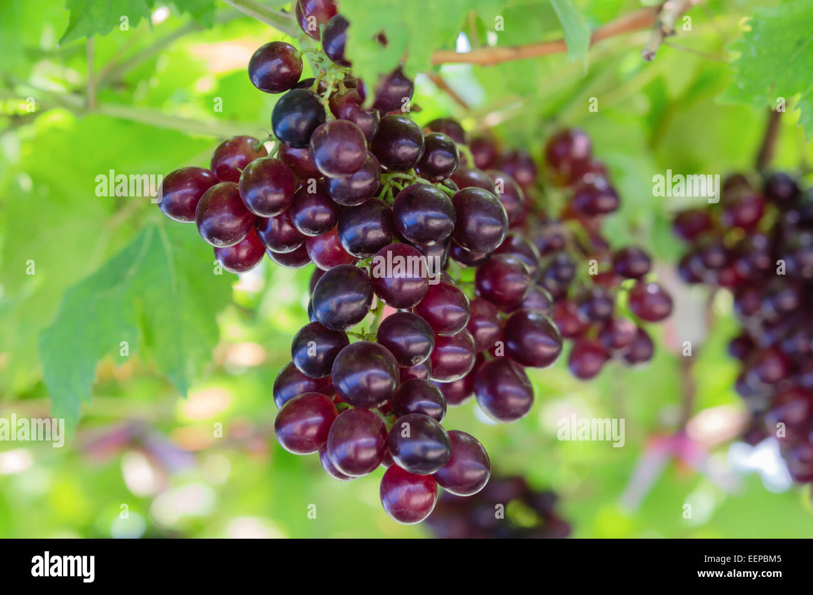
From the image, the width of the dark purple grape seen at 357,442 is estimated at 20 millimeters.
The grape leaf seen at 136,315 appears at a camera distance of 397 millimeters.
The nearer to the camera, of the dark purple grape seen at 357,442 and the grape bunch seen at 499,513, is the dark purple grape.
